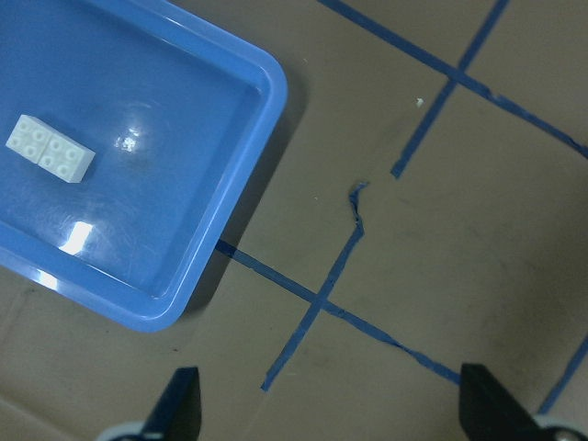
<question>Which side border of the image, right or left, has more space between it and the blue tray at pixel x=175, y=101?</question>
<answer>right</answer>
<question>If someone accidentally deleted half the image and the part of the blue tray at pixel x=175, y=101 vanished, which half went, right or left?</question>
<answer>left</answer>
